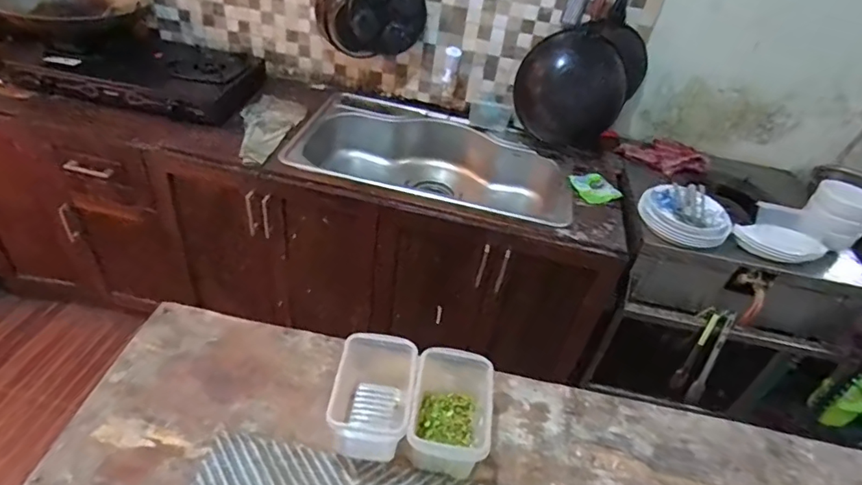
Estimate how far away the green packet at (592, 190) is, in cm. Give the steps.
Edge pixels: (568, 176), (622, 196)
True span ≈ 17.0 cm
Span in the image = √((622 − 568)² + (196 − 176)²) = 58 px
Focal length ≈ 510 px
Depth = focal length × true span ÷ span in the image = 510 × 17.0 ÷ 58 = 149.5 cm
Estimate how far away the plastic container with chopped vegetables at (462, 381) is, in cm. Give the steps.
Edge pixels: (464, 350), (442, 473)
True span ≈ 17.8 cm
Span in the image = √((464 − 442)² + (473 − 350)²) = 125 px
Depth = focal length × true span ÷ span in the image = 510 × 17.8 ÷ 125 = 72.6 cm
